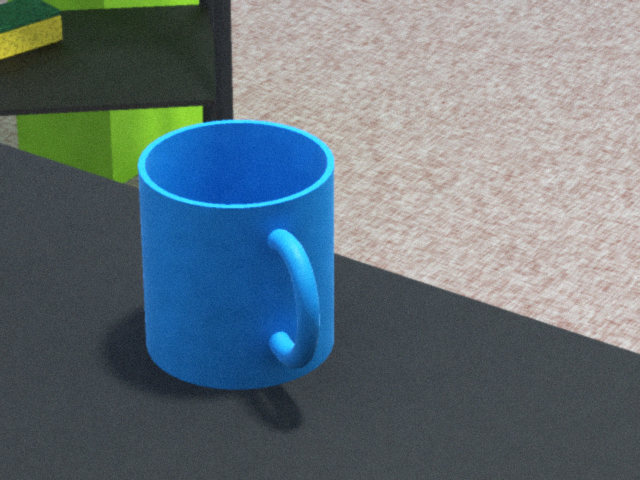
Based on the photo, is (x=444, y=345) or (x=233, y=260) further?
(x=444, y=345)

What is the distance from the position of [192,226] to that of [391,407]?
0.122 m

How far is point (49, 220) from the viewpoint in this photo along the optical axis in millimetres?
1149

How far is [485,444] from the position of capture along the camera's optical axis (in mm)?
966

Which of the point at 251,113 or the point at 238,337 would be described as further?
the point at 251,113

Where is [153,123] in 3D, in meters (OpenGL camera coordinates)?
(-0.201, 0.141, -2.659)

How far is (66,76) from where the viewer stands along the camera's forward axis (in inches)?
88.49

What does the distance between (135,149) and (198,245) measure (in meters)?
1.682

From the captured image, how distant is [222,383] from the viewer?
1.004 meters

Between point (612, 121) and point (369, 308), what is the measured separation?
1773 mm

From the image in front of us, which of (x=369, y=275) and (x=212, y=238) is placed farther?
(x=369, y=275)

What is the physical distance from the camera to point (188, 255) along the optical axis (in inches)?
38.47

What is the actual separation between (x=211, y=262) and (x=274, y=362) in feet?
0.197

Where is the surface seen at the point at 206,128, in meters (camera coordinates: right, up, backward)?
(-0.053, 0.052, -1.033)

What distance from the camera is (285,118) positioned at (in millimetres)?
2806

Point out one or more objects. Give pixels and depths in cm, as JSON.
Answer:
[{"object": "mug", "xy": [238, 258], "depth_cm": 97.2}]

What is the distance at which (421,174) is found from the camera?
2668mm

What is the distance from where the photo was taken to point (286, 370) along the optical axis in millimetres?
1007
